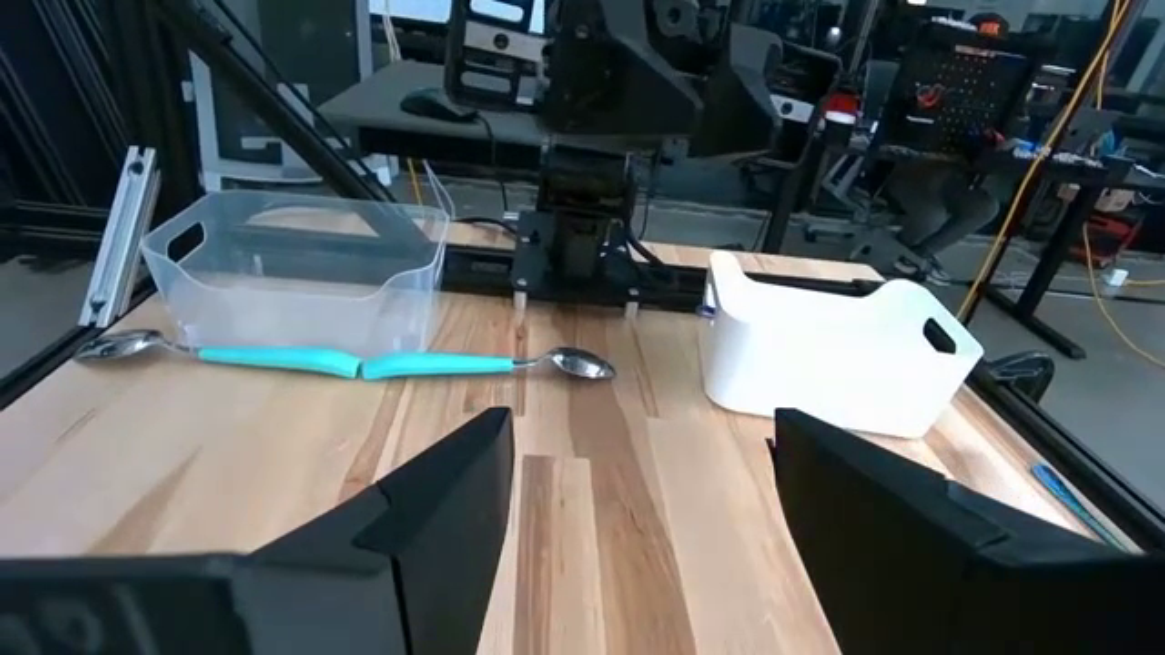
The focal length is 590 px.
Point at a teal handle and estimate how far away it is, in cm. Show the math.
Position in the image: (410, 364)
Endpoints: (362, 367), (511, 361)
Apparent span = √((511 − 362)² + (367 − 361)²) = 149 px
True span ≈ 10.9 cm
Distance = focal length × true span ÷ apparent span = 590 × 10.9 ÷ 149 = 43.2 cm
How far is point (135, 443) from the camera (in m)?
0.344
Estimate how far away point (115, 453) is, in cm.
33.6
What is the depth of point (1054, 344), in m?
2.644
